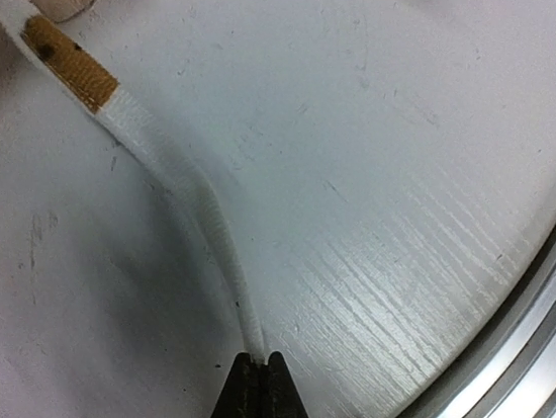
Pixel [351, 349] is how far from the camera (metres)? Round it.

About 0.11 metres

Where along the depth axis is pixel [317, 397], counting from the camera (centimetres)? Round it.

About 11 centimetres

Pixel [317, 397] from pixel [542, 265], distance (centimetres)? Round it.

About 10 centimetres

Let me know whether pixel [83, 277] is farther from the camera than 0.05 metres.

Yes

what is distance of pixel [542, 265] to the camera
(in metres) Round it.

About 0.11 metres

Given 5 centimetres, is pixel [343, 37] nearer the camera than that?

No

